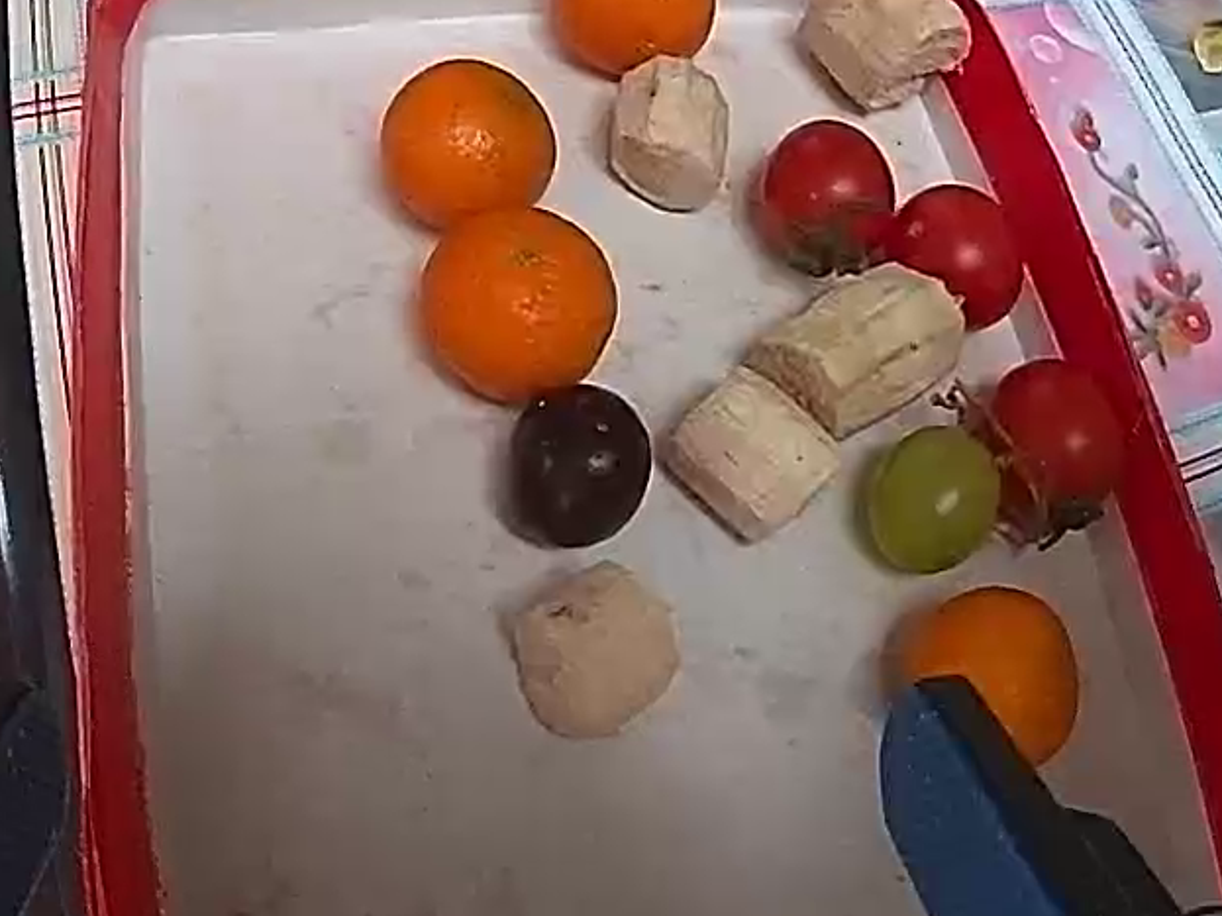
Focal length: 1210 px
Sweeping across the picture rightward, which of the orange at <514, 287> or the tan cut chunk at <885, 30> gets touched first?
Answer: the orange
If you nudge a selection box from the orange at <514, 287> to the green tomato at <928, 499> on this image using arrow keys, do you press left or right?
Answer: right
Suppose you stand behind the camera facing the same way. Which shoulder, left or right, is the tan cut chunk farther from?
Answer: left
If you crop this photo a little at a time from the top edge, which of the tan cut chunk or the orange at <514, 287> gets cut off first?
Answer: the tan cut chunk
